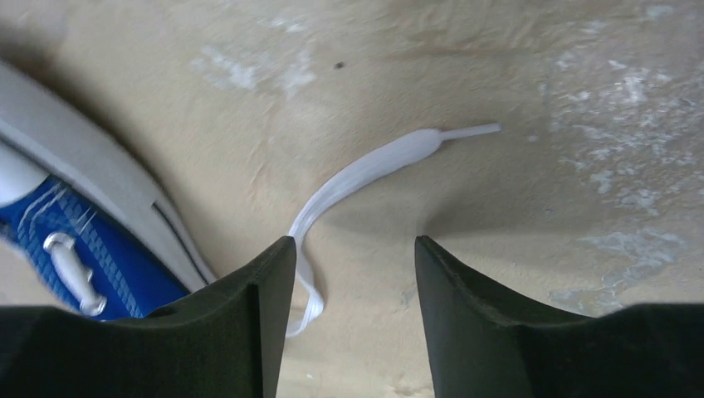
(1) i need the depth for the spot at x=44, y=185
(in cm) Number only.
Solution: 13.6
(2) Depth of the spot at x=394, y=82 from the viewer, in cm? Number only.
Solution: 11.2
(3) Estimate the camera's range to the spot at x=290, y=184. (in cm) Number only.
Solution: 15.4
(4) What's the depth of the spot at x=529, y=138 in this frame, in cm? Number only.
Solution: 11.2
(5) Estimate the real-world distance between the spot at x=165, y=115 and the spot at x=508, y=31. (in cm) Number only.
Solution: 12.9
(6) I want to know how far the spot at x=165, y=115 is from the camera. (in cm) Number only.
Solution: 14.5
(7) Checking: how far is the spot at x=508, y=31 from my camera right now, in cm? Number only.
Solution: 9.4
